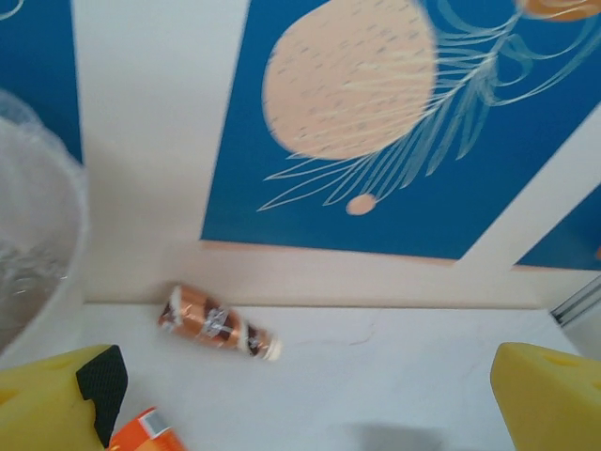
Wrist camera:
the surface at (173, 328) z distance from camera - 46 cm
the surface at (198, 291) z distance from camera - 49 cm
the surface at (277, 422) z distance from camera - 46 cm
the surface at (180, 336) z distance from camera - 50 cm
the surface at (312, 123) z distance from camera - 38 cm
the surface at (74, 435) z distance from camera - 8 cm
